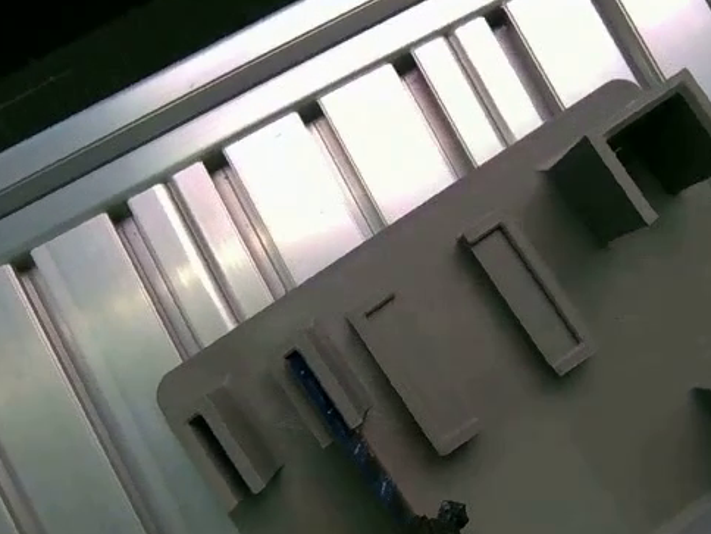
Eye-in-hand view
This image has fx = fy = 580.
Tell me how far it is between the spot at pixel (x=447, y=152) and the spot at pixel (x=262, y=409). I need it in centimetres. Format: JSON
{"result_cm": 11.5}
How far does the spot at pixel (x=262, y=409) lie from the point of view of this shot? I need it in centimetres. Format: JSON
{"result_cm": 20.3}
Depth reading at the spot at pixel (x=447, y=152)? I need it in centimetres. Format: JSON
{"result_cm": 21.8}
What distance separates the spot at pixel (x=181, y=228) from the camera? I need it in centimetres. Format: JSON
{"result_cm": 21.7}
From this vantage point, how far off is the spot at pixel (x=115, y=262)? I need it in centimetres. Format: JSON
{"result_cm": 21.6}
What's the z-distance of the spot at pixel (x=572, y=122) from the camera? I need it in centimetres. Format: JSON
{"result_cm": 21.0}
